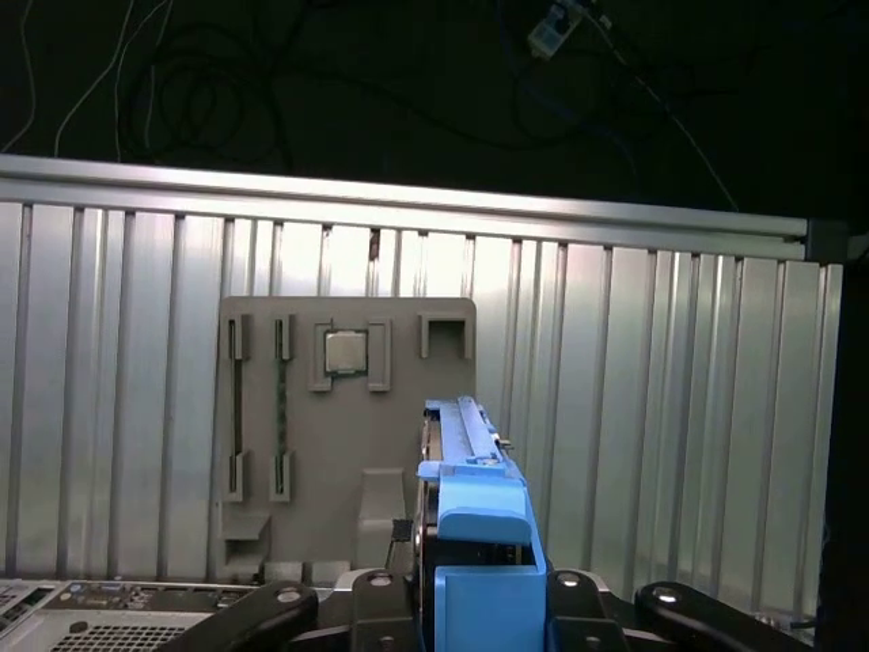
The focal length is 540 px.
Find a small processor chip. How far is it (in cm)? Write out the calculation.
Location: (342, 355)
Edge pixels: (346, 330), (346, 374)
Size in the image = 374 − 330 = 44 px
Actual size ≈ 3.5 cm
Depth = focal length × actual size / size in the image = 540 × 3.5 / 44 = 43.0 cm
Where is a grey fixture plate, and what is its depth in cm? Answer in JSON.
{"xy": [345, 435], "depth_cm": 43.7}
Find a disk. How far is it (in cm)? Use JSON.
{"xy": [470, 504], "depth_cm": 11.1}
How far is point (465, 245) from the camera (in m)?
0.45
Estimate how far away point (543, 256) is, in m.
0.46
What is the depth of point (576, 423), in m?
0.46
